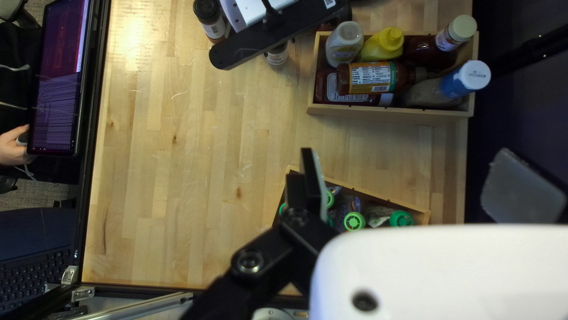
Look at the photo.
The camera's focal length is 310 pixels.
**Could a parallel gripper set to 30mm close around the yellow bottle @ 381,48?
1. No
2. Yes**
1.

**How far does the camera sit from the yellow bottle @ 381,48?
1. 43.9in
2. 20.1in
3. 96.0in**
2.

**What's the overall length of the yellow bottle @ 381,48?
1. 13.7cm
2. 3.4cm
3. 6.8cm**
3.

